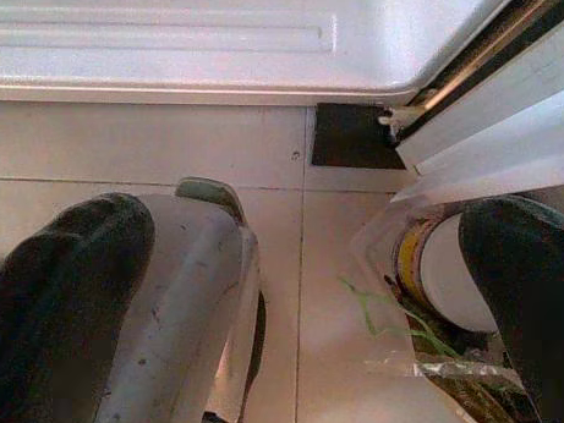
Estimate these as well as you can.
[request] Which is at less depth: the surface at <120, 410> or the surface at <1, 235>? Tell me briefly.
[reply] That would be the surface at <120, 410>.
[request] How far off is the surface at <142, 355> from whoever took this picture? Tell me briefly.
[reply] Maybe 0.107 m.
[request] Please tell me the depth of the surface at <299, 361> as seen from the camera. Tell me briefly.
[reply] Its depth is about 0.560 m.
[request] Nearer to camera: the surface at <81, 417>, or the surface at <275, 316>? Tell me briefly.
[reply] Going with the surface at <81, 417>.
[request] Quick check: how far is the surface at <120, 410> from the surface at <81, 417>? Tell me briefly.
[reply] I'd say 0.020 m.
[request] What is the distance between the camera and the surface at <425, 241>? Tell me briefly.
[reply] Roughly 0.373 m.
